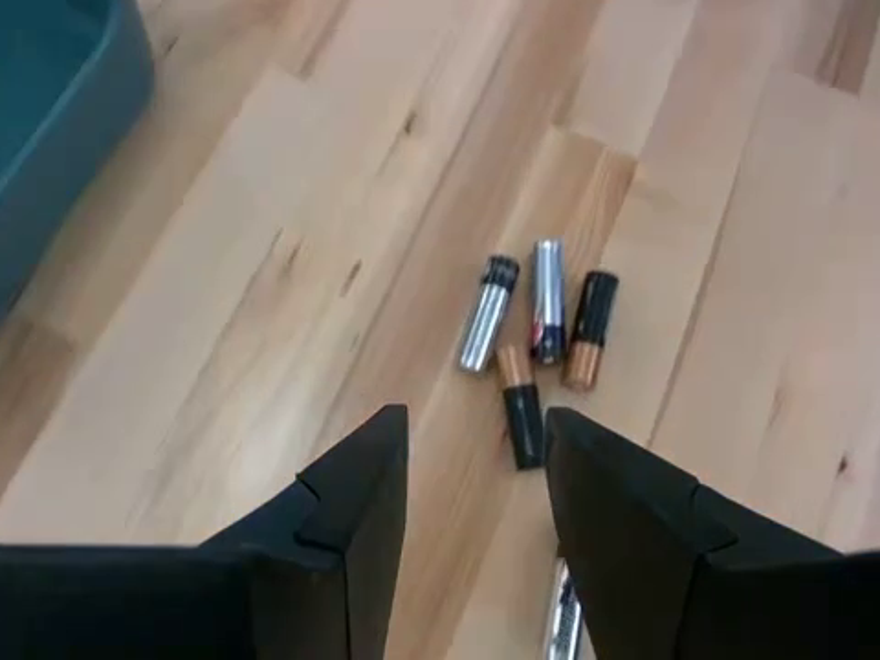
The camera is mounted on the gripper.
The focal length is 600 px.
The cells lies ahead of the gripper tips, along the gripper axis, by 12.7 cm.
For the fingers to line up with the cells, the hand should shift 3.5 cm to the right.
